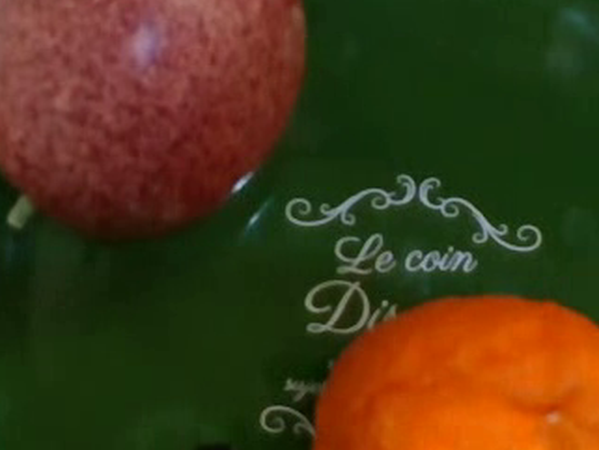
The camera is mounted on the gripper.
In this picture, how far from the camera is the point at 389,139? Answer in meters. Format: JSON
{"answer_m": 0.242}
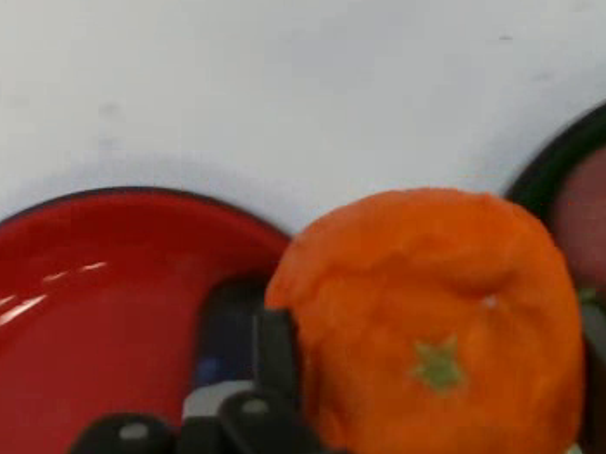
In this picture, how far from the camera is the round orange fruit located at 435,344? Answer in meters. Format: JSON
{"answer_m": 0.171}
